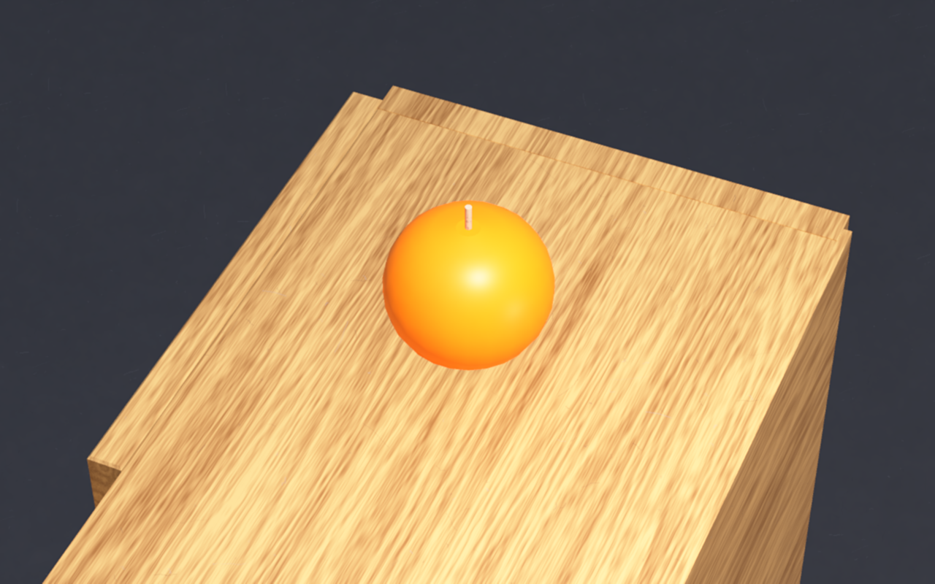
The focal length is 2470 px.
Estimate the camera's range to the point at (284,179). Answer: 2.75 metres from the camera.
how far away is the point at (273,189) from the camera in this shot Answer: Looks like 2.74 metres.
Depth of the point at (174,321) from the viewer? Answer: I'd say 2.60 metres.
Depth reading at the point at (261,162)? Answer: Around 2.78 metres.
